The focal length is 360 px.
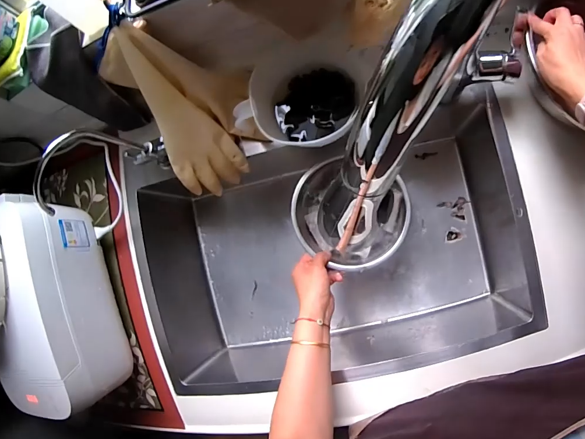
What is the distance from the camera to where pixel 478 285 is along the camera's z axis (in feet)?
2.155

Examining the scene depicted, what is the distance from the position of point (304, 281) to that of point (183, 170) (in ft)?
0.802

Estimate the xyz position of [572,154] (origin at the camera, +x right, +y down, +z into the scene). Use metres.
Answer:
(0.438, -0.097, 0.434)

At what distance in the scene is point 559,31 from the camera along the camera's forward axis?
11.47 inches

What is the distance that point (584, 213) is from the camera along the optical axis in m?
0.426

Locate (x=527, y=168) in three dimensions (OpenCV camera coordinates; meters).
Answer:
(0.351, -0.073, 0.454)

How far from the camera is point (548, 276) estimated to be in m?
0.439

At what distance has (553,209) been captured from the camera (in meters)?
0.441

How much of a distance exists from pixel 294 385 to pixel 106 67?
486 mm

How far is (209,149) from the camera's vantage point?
520mm

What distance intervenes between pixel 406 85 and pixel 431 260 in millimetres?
632

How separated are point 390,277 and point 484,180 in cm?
28.5

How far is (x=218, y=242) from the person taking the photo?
0.799 m

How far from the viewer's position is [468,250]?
0.670 meters

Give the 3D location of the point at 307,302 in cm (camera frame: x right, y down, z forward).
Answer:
(1.9, 12.1, 51.8)

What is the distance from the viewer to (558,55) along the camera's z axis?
289mm

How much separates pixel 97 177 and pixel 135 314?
0.263 metres
